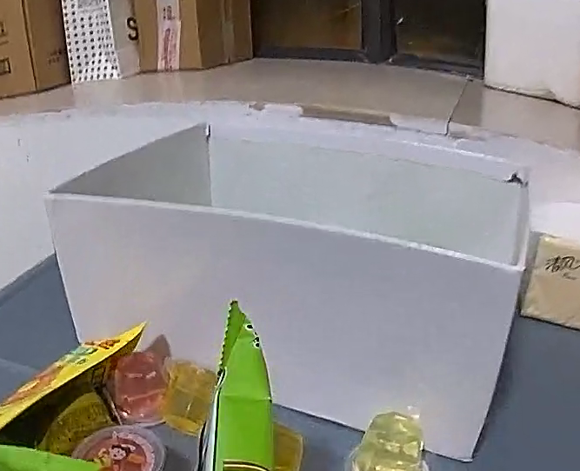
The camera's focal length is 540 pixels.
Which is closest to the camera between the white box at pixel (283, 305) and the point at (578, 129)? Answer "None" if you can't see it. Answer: The white box at pixel (283, 305) is in front.
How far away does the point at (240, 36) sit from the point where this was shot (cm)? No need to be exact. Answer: Close to 100 centimetres.
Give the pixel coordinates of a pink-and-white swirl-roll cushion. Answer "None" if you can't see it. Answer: None
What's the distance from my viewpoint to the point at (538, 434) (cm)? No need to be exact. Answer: 29 centimetres or so.
